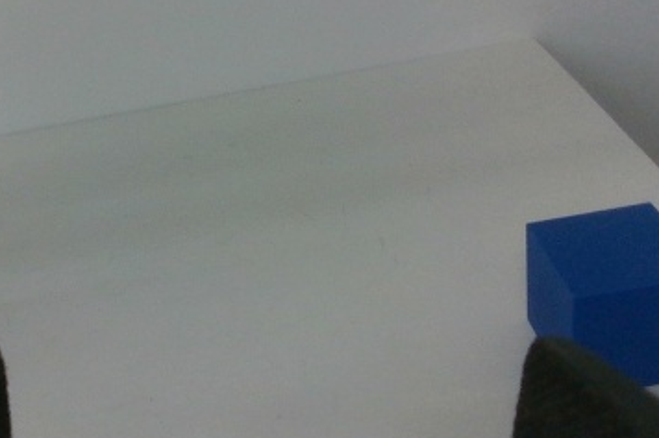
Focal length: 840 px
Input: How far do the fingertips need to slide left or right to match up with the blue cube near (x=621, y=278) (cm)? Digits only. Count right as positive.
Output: 13.3
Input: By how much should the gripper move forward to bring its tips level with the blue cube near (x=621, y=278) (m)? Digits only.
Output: 0.163
